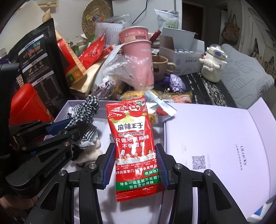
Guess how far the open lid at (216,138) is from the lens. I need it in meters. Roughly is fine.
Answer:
Roughly 0.12m from the viewpoint.
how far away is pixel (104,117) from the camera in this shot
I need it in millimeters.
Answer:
Roughly 234mm.
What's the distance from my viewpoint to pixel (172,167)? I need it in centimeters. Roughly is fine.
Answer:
Roughly 8cm from the viewpoint.
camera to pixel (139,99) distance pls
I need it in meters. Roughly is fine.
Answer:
0.16m from the camera.
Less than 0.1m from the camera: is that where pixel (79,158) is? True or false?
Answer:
false
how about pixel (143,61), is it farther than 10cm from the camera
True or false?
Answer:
true
